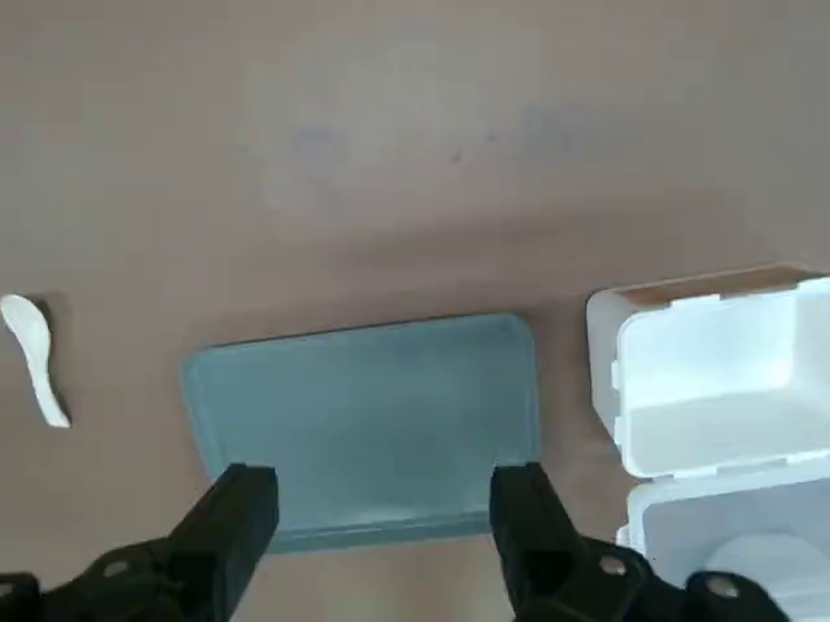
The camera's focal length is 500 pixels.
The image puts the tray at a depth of 519 millimeters.
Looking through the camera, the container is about 507 millimeters away.
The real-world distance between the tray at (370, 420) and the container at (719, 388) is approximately 358 millimeters.
